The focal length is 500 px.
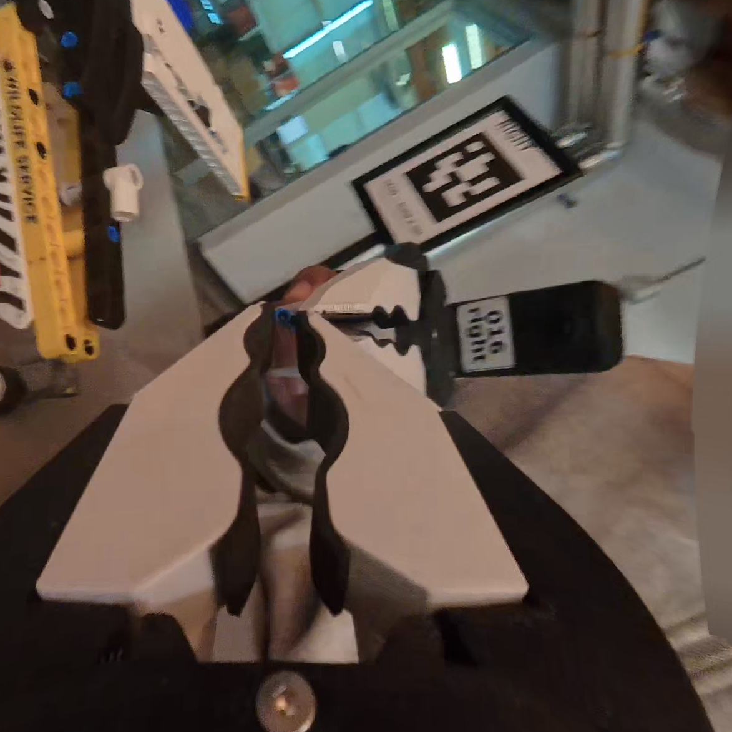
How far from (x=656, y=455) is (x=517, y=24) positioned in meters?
3.658

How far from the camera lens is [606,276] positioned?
2.977m

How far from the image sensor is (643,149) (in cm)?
328.5

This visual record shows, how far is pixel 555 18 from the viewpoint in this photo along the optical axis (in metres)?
3.118

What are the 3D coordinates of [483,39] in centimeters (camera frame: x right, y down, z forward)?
(83.4, -245.1, 392.3)

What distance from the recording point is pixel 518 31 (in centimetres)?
319.7

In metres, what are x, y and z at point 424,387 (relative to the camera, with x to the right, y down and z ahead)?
(0.025, 0.011, 0.251)

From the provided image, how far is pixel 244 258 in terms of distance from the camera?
329.8cm

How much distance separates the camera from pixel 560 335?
0.889 ft

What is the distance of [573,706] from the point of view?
2.27 inches

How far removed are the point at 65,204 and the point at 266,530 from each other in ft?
0.729

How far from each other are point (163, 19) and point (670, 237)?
129.33 inches

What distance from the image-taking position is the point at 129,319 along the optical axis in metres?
0.257

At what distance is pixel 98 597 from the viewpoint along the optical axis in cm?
5.9

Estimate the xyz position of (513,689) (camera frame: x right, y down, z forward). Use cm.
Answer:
(1.4, 3.3, 5.5)
